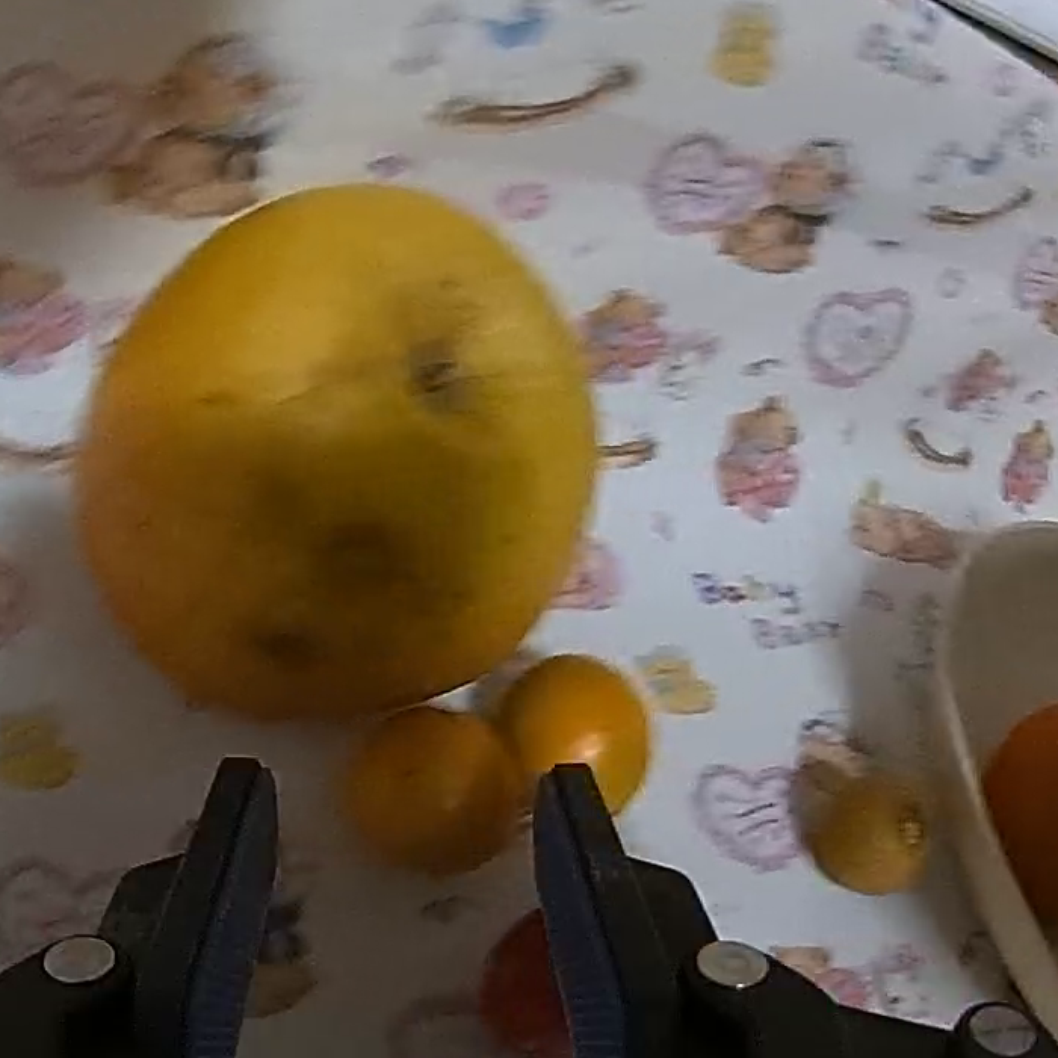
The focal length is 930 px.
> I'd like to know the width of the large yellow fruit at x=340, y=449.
Approximately 8.2 cm
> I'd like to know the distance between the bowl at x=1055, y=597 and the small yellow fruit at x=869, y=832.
Approximately 12.7 cm
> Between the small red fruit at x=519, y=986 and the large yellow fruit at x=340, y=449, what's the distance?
Approximately 8.2 cm
